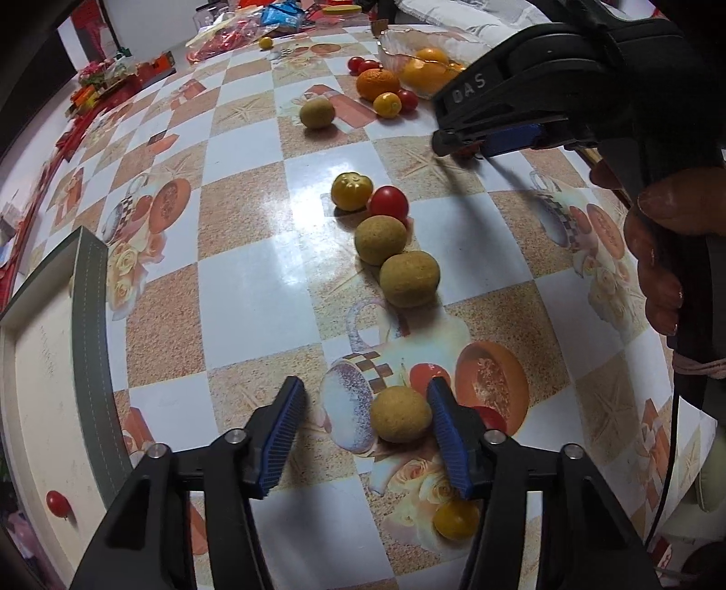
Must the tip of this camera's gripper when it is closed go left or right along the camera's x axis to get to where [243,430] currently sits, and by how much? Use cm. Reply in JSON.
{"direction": "left", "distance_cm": 4.0}

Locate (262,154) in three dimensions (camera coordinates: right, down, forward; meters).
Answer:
(-0.076, -0.115, 0.174)

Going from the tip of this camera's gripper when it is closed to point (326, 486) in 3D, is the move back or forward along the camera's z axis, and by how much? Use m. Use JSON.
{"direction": "back", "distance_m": 0.019}

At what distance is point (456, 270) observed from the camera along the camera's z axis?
5.74 inches

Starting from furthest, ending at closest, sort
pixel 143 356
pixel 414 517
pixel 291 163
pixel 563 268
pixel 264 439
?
pixel 291 163 > pixel 563 268 > pixel 143 356 > pixel 414 517 > pixel 264 439

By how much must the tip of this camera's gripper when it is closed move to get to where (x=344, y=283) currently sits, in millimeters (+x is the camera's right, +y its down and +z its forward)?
(-11, -49, 12)

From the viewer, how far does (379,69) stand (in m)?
0.175

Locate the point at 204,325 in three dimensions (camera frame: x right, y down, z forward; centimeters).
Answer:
(-8.8, 0.8, 13.4)

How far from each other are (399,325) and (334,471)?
77 millimetres

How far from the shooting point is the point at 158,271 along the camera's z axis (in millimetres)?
144

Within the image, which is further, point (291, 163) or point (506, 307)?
point (291, 163)

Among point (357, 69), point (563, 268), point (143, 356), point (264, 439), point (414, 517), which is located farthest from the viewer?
point (357, 69)

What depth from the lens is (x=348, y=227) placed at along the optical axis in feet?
0.504

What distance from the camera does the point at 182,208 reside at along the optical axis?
0.524ft

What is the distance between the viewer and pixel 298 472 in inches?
4.46

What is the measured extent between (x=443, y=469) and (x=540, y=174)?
0.729ft

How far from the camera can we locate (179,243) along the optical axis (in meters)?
0.150

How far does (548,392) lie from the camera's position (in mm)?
125

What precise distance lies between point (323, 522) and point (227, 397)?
3.06 inches

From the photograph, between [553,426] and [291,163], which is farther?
[291,163]

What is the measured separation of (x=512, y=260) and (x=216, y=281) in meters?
0.172

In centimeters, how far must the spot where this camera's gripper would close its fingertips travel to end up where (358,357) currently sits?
1.3

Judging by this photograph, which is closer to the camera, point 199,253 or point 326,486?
point 326,486

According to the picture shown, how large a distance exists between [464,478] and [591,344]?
134mm

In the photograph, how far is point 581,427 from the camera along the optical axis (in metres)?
0.118

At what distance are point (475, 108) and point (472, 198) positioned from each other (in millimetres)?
82

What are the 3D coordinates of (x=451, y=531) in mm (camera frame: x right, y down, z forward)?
(37, 96, 90)
